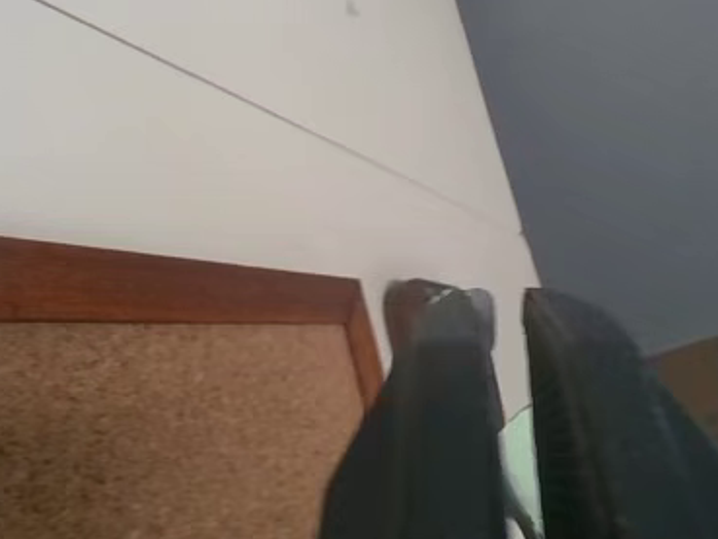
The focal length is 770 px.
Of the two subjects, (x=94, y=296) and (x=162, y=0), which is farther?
(x=162, y=0)

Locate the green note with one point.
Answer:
[514, 440]

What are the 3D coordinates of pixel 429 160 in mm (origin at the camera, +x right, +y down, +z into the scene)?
(43, -66, 467)

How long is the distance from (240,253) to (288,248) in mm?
32

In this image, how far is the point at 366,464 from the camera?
69 millimetres

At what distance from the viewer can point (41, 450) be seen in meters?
0.16

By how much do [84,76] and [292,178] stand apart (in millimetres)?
102

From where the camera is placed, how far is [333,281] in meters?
0.28

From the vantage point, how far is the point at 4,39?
0.20m

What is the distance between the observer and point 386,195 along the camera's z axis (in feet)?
1.27

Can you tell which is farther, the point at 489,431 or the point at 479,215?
the point at 479,215

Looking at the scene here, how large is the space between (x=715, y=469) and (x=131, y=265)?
0.507 ft

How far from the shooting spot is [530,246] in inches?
27.29

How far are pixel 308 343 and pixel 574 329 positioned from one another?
7.15 inches

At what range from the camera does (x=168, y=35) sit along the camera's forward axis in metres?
0.26

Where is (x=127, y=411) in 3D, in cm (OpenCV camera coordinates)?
(-5.1, 3.2, 17.9)

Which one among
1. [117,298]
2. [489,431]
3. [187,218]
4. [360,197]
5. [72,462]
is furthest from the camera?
[360,197]

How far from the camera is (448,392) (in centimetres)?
7.2
